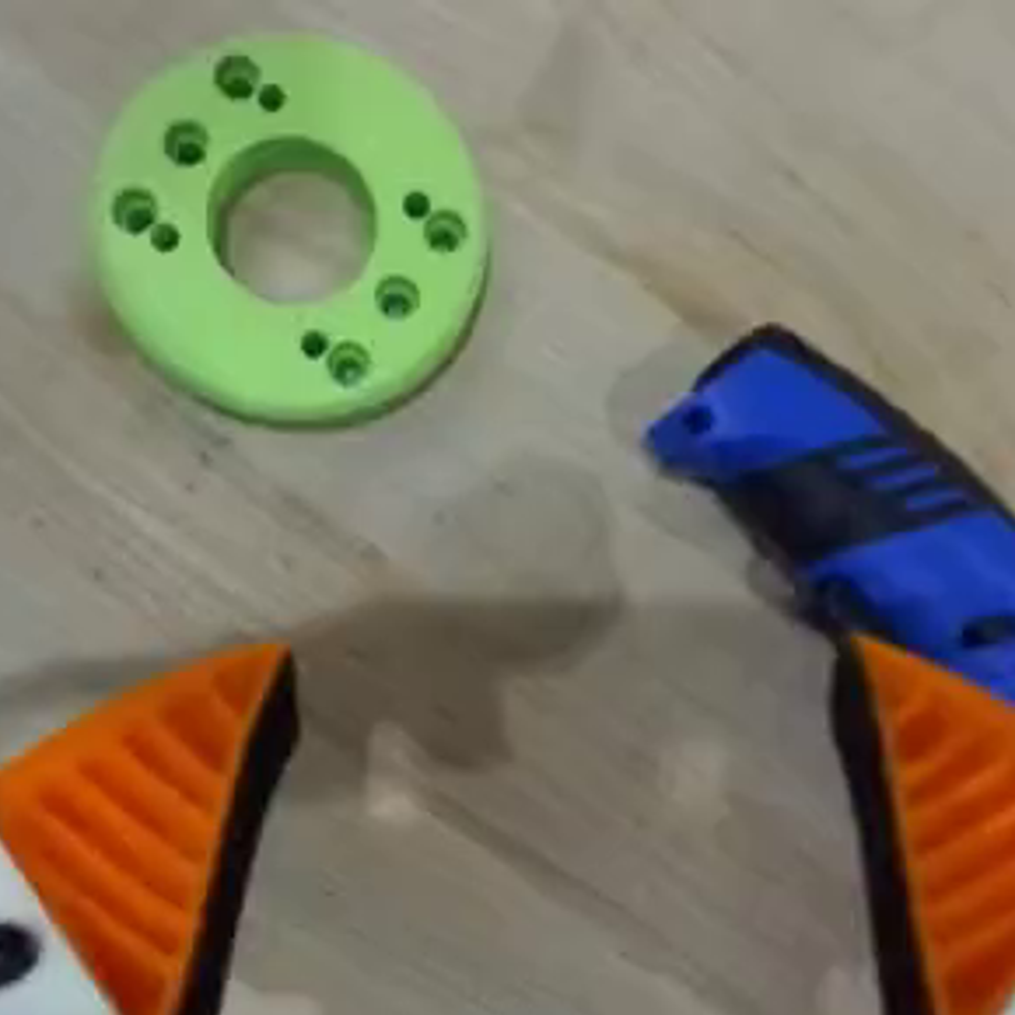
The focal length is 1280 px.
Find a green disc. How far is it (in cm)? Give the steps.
Pixel: (285, 103)
Opposite edges: (92, 231), (488, 231)
Apparent size = 488 - 92 = 396 px
Physical size ~ 8.8 cm
Depth = focal length * physical size / apparent size = 1280 * 8.8 / 396 = 28.4 cm
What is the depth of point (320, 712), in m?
0.307
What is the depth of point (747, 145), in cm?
32.5
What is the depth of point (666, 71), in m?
0.323
